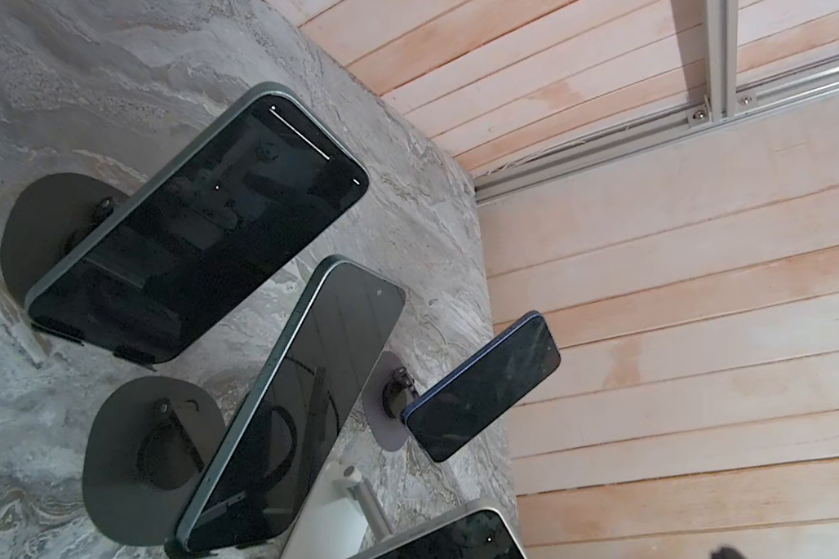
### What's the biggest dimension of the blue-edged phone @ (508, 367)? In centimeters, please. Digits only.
14.5

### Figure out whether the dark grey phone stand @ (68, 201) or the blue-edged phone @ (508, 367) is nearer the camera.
dark grey phone stand

